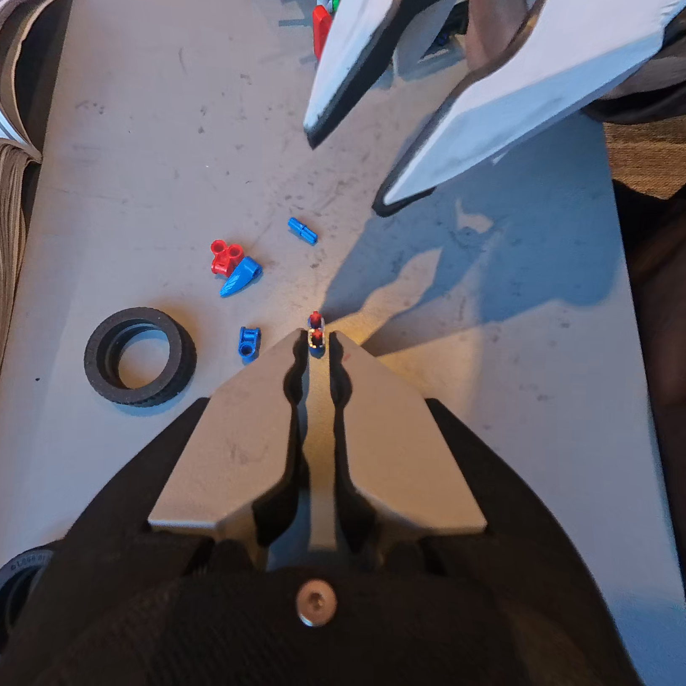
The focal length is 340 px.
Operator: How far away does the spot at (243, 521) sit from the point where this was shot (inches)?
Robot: 2.4 in
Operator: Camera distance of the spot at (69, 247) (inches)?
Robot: 6.5 in
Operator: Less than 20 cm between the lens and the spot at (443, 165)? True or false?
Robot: true
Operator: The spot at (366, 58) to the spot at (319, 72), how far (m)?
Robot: 0.013 m
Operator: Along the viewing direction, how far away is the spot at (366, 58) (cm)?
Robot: 8.3 cm
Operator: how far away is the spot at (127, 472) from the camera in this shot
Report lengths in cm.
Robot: 6.9 cm
